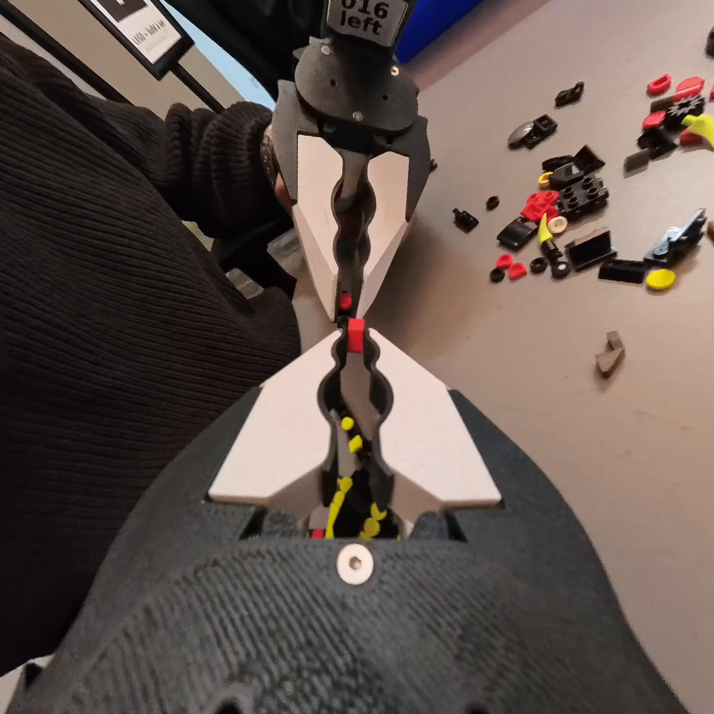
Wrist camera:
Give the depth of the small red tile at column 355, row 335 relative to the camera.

14.4 centimeters.

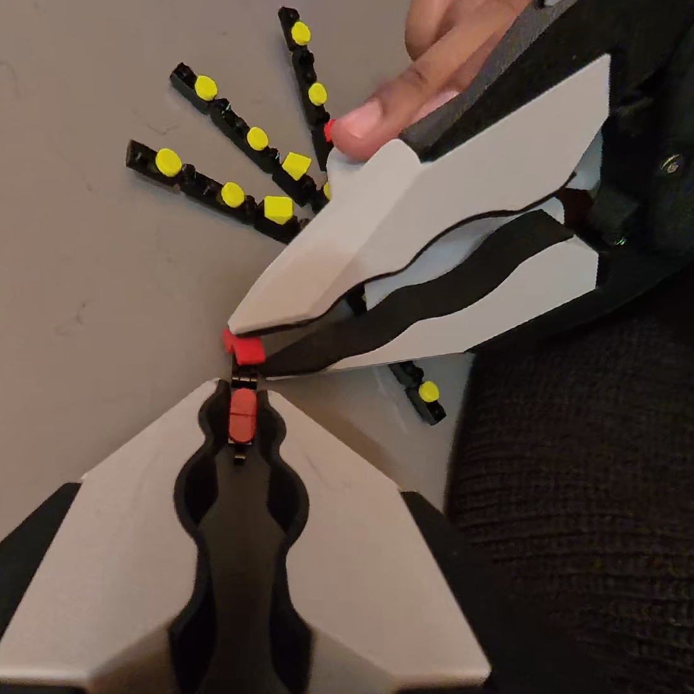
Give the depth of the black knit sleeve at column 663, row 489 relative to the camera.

16.5 centimeters.

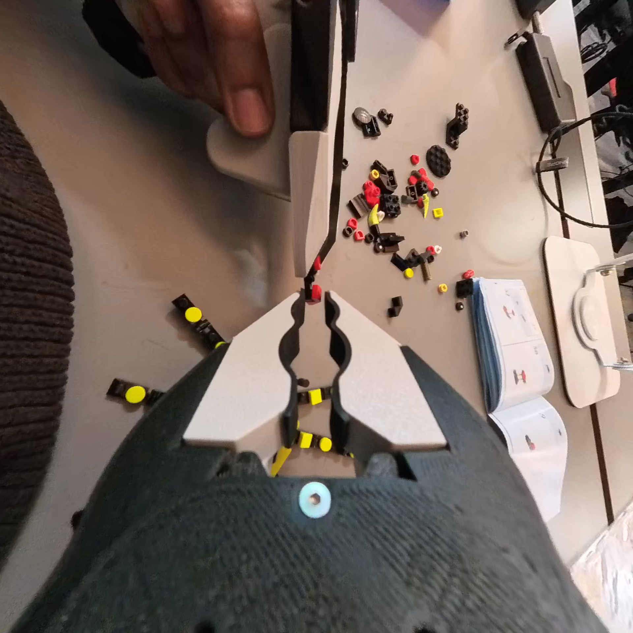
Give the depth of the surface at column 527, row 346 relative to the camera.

27.5 centimeters.

